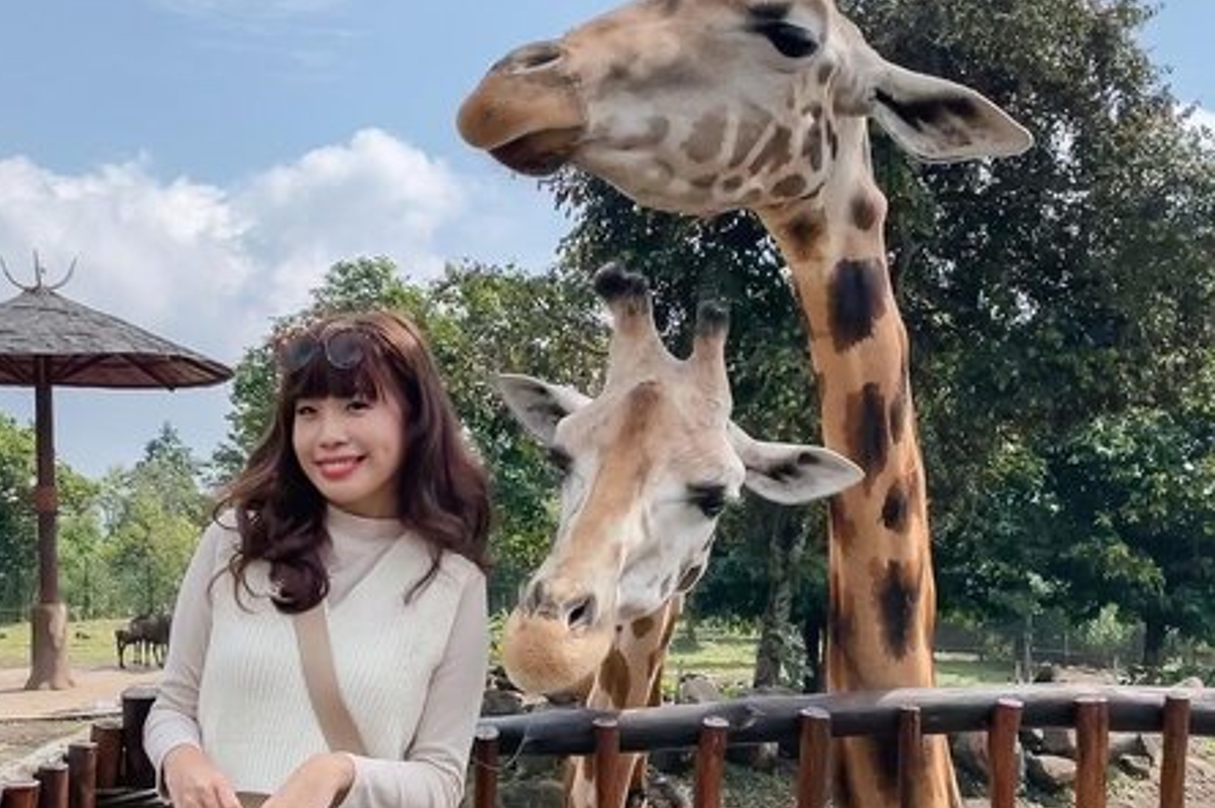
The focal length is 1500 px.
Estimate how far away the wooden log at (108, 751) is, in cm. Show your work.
Edges: (106, 720), (109, 789)
Physical size ≈ 11.6 cm
Size in pixels = √((109 - 106)² + (789 - 720)²) = 69 px
Depth = focal length · physical size / size in pixels = 1500 · 11.6 / 69 = 252.2 cm
